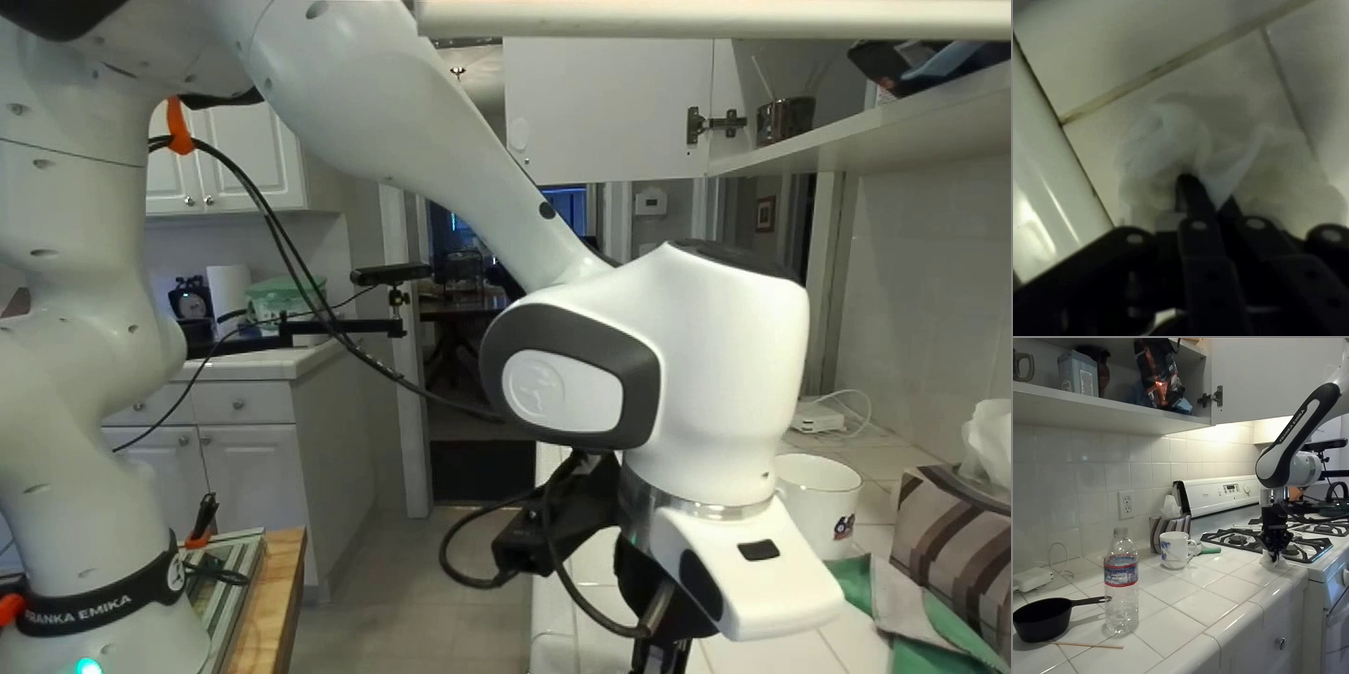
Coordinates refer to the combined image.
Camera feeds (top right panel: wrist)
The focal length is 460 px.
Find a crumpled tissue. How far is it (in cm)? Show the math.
Location: (1164, 147)
Endpoints: (1115, 160), (1321, 166)
Apparent span = √((1321 - 1115)² + (166 - 160)²) = 206 px
Physical span ≈ 7.7 cm
Depth = focal length × physical span / apparent span = 460 × 7.7 / 206 = 17.2 cm
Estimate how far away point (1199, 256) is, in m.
0.106
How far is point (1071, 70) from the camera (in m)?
0.162
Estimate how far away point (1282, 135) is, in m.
0.167
